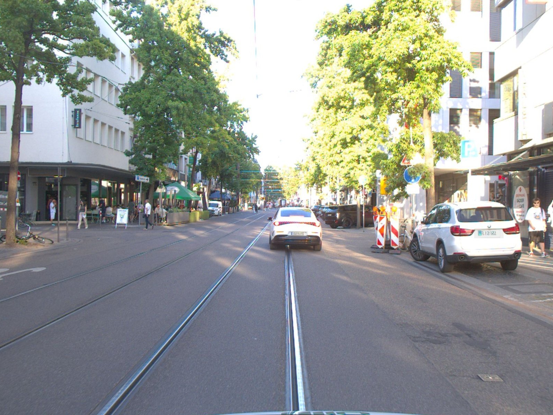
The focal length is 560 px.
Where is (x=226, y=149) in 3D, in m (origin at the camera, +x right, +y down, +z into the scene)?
(-5.96, -6.57, 66.36)

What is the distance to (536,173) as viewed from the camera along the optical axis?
67.6 ft

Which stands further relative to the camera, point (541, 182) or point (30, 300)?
point (541, 182)

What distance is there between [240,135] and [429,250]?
54.8 metres

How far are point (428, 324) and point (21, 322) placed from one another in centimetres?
536

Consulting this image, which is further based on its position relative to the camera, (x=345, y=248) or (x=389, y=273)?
(x=345, y=248)

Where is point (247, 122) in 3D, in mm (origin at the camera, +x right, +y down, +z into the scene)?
(-3762, -10466, 72174)

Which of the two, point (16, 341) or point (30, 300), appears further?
point (30, 300)

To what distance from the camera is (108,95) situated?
43.5 metres

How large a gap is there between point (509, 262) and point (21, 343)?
458 inches

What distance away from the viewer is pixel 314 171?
2809 inches

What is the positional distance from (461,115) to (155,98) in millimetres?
20495

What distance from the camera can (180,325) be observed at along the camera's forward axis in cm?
716

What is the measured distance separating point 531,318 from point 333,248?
12.7 m

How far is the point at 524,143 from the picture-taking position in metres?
20.9

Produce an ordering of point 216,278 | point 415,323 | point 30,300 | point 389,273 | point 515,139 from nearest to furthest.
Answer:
point 415,323 < point 30,300 < point 216,278 < point 389,273 < point 515,139

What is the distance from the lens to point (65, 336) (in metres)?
6.55

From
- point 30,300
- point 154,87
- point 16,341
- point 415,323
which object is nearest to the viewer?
point 16,341

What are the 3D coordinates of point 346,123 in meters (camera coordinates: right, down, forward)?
(4.96, -5.68, 39.59)

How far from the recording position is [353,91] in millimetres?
39548

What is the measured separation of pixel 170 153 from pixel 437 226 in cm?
2734

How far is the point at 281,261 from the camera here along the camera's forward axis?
15405mm

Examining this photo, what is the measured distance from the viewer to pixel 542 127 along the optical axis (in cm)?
1936
